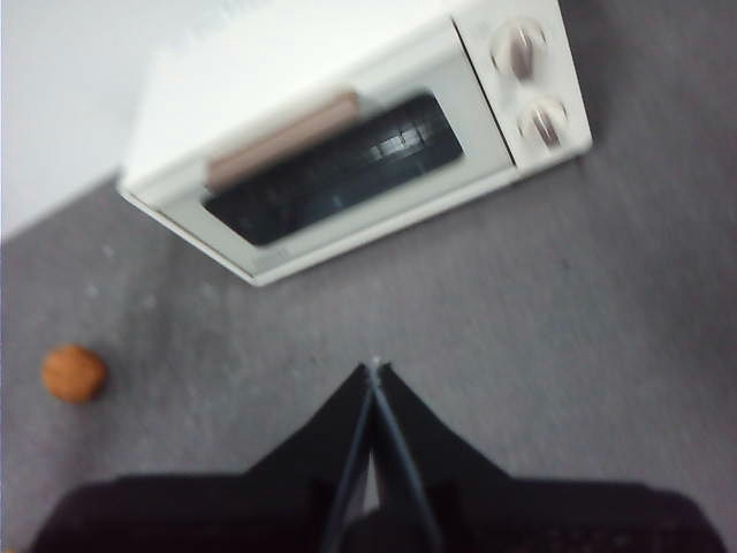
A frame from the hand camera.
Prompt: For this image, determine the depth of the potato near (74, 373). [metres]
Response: 0.603 metres

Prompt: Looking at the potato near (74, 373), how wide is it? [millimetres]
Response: 74 millimetres

